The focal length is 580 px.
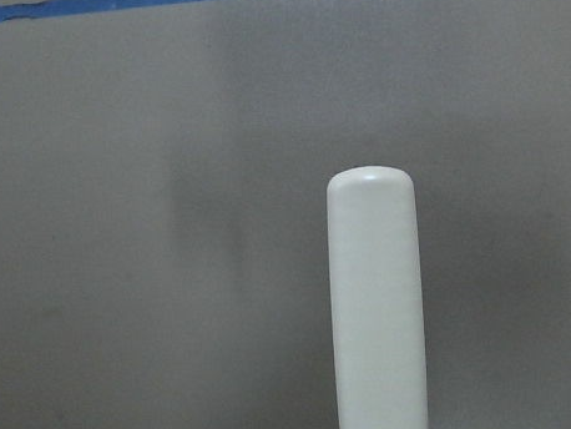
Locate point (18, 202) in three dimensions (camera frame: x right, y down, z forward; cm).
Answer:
(-15.0, -0.7, 33.5)

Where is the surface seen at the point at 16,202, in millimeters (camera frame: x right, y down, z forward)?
(-151, -7, 335)

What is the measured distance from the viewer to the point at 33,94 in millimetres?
336

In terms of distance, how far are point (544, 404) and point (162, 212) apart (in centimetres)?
22.7

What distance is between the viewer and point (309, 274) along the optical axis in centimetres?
31.0

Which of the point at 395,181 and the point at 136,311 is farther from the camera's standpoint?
the point at 136,311

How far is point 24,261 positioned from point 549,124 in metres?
0.297

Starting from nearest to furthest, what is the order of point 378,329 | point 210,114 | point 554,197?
point 378,329
point 554,197
point 210,114

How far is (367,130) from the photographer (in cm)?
31.0

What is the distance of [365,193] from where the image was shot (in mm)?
251

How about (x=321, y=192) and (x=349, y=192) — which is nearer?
(x=349, y=192)

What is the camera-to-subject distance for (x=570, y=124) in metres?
0.295

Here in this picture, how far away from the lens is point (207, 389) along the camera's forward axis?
314 mm

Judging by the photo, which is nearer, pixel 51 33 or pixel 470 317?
pixel 470 317

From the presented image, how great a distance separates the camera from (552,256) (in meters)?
0.293

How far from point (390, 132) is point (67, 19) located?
0.635ft

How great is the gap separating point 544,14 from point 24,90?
0.290m

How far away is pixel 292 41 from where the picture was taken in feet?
1.041

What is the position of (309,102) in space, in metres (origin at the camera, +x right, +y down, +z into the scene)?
(0.013, -0.061, 0.315)

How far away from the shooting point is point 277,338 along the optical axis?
311mm

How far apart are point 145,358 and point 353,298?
13.4 cm

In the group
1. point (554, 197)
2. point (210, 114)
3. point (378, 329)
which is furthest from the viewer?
point (210, 114)

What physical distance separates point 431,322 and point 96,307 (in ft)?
0.602
